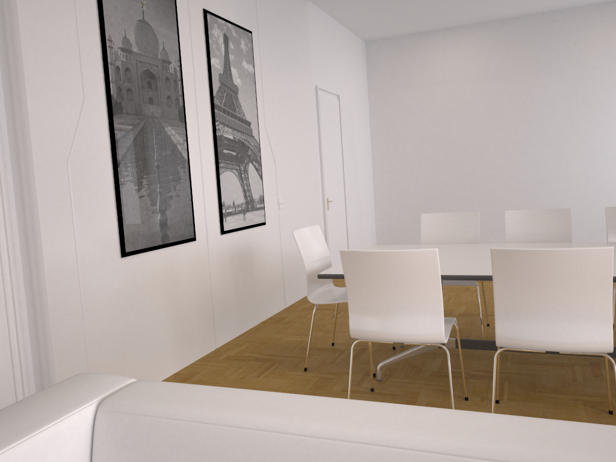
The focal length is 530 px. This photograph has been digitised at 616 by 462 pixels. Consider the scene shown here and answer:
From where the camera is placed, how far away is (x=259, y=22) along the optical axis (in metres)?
5.05

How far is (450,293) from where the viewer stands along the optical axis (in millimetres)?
5516

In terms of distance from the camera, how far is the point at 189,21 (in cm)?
400

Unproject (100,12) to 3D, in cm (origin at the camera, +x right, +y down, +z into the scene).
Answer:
(-122, -123, 315)

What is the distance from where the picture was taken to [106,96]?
3.18 meters

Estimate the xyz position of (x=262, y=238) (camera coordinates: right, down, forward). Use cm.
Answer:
(-42, 17, 496)

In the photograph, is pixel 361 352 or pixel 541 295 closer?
pixel 541 295

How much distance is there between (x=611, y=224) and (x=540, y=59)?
487 cm

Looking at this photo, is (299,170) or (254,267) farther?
(299,170)

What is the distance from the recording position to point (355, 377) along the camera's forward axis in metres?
3.40

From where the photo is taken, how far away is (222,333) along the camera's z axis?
4.28 meters

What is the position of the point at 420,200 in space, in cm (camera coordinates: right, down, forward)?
(186, -33, 884)

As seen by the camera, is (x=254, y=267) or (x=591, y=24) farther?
(x=591, y=24)

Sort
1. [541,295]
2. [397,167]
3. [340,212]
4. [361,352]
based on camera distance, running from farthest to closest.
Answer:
1. [397,167]
2. [340,212]
3. [361,352]
4. [541,295]

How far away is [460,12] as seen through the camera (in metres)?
7.61

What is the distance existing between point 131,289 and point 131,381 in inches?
87.6

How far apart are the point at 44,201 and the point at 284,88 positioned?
10.7ft

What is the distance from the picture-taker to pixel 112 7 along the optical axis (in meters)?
3.23

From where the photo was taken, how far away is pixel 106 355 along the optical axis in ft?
10.2

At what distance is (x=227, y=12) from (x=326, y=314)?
9.26 feet

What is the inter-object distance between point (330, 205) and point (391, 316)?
4538mm

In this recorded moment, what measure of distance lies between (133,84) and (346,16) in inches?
190

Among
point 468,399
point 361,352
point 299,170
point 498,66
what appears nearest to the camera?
point 468,399
